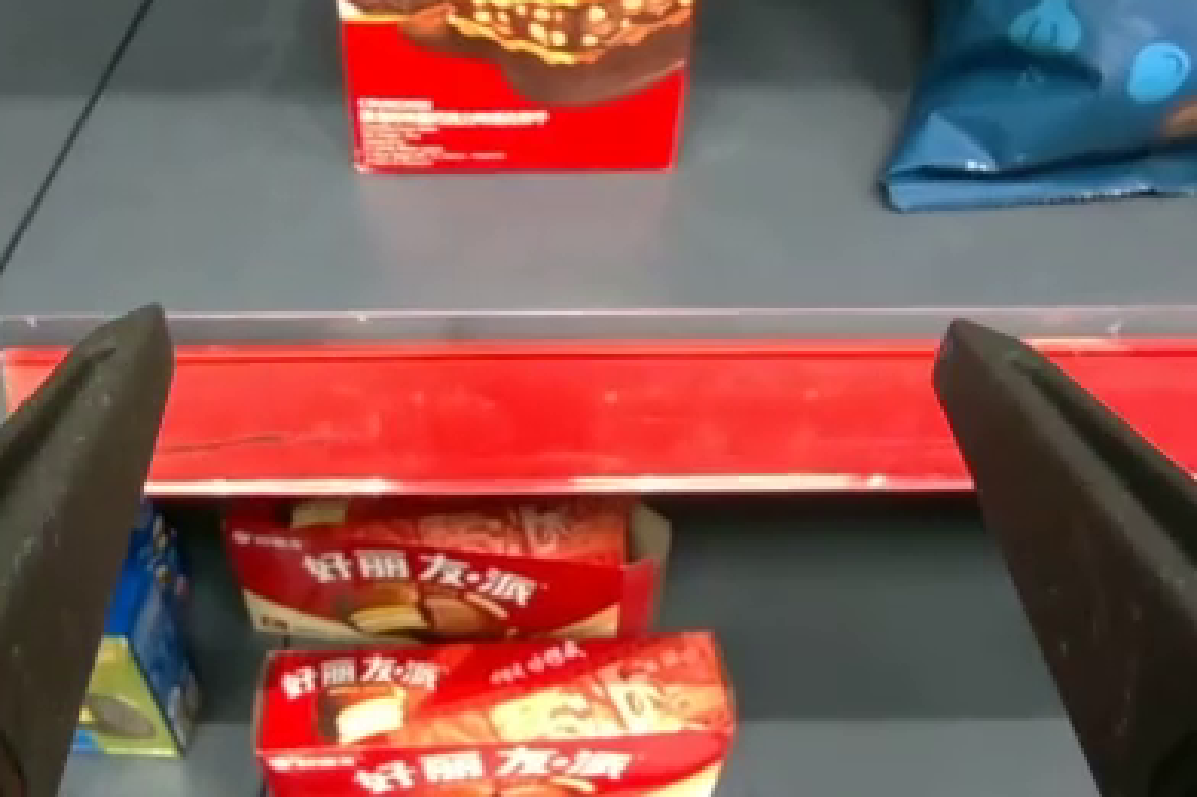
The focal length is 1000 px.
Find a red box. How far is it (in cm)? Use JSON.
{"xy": [483, 740], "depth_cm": 50.5}
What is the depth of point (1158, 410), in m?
0.257
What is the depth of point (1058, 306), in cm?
26.0
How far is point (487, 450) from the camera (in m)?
0.264
